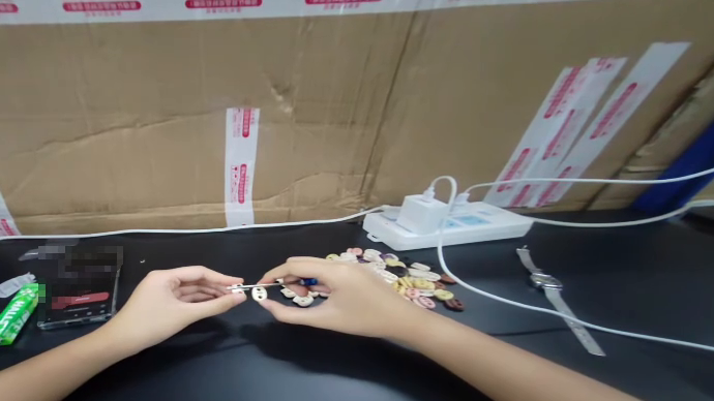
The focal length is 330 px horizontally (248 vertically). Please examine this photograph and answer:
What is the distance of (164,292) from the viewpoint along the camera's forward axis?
0.742 feet

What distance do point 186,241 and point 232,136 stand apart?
0.22 meters

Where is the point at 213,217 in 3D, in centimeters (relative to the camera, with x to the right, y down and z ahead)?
(-21.4, 2.6, 49.1)

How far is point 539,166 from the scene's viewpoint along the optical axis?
665mm

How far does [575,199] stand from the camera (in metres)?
0.74

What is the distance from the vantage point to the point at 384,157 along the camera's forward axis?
56.2 cm

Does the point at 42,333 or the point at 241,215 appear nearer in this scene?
the point at 42,333

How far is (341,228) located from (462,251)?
0.17 metres

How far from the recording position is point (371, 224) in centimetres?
54.6

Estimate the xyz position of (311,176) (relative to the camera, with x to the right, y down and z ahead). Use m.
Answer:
(-0.068, -0.052, 0.543)

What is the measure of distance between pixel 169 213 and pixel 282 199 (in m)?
0.18

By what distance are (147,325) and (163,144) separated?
34.7 cm

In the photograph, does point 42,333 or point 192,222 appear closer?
point 42,333

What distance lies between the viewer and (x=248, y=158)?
0.49 metres

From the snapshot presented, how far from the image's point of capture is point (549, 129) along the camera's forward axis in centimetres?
62.6

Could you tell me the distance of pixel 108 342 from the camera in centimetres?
18.0

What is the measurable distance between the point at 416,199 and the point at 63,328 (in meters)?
0.47

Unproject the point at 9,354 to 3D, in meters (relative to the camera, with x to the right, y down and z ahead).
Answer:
(-0.309, 0.186, 0.188)

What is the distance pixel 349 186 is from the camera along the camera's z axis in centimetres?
57.5

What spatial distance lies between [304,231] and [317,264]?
0.28 m
